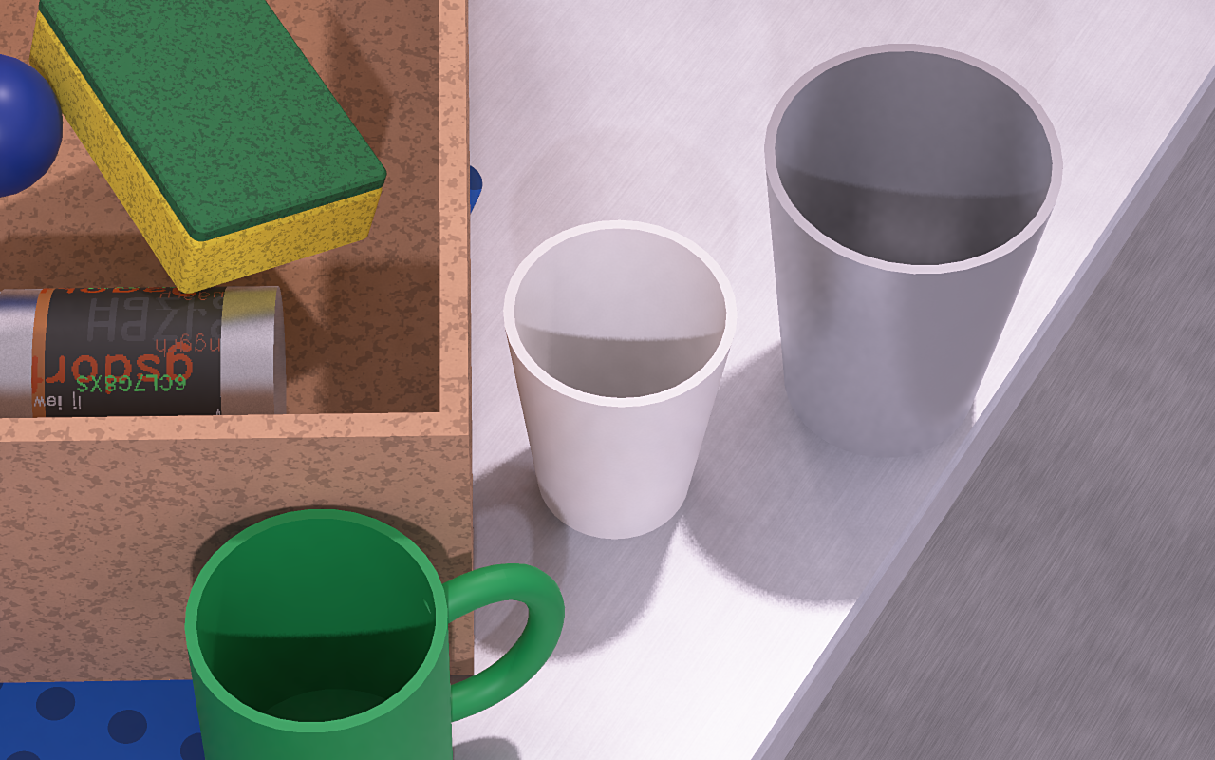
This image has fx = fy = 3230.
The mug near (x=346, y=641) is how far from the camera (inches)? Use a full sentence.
In camera coordinates, the mug near (x=346, y=641) has a depth of 35.3 inches.
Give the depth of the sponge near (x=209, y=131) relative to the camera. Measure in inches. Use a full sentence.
Relative to the camera, the sponge near (x=209, y=131) sits at a depth of 36.8 inches.
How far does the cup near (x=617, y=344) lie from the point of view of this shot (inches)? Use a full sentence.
The cup near (x=617, y=344) has a depth from the camera of 37.5 inches.
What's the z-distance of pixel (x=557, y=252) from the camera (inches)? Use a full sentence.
Seen from the camera, pixel (x=557, y=252) lies at a depth of 36.1 inches.
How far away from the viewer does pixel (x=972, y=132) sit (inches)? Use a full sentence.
The camera sees pixel (x=972, y=132) at a depth of 37.0 inches.
